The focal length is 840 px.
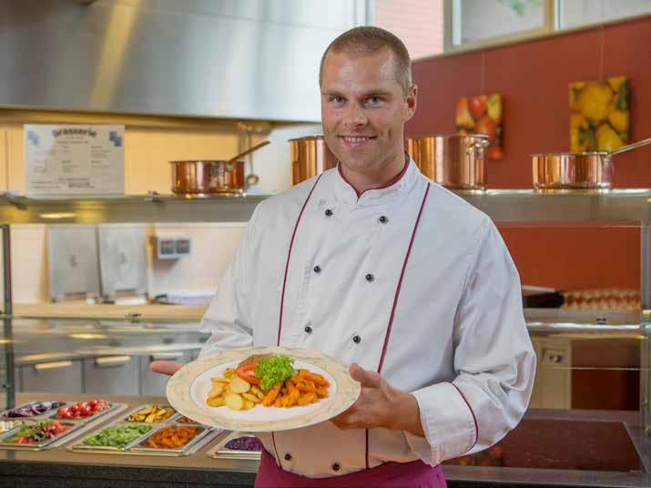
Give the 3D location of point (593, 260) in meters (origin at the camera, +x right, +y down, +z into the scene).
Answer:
(1.76, 0.11, 5.53)

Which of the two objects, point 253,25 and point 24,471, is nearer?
point 24,471

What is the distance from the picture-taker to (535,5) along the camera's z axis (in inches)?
233

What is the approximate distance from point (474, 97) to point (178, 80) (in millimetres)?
2322

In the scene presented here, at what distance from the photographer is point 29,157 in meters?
2.67

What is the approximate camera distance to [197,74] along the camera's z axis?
17.4ft

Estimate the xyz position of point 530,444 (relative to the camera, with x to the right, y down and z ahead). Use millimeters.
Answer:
(611, 599, 2510)

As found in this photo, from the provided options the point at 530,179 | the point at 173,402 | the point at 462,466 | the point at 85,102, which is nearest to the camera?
the point at 173,402

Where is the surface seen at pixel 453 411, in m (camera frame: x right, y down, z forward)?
(0.24, 0.31, 1.56)

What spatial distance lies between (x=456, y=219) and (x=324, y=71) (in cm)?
40

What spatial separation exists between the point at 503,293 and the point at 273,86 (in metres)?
4.16

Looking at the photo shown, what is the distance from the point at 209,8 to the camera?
536 centimetres

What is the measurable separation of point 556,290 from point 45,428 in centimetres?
328

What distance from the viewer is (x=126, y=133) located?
5.23 m

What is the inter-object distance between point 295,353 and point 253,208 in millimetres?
923

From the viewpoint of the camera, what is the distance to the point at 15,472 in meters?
2.43

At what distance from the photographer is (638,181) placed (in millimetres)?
5167

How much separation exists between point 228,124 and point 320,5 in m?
1.07

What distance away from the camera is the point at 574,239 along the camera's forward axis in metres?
5.72

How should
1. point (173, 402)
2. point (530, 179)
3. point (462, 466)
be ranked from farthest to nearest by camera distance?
point (530, 179)
point (462, 466)
point (173, 402)

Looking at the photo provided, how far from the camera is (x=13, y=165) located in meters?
4.95

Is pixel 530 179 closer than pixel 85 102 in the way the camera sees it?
No

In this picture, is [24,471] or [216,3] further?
[216,3]
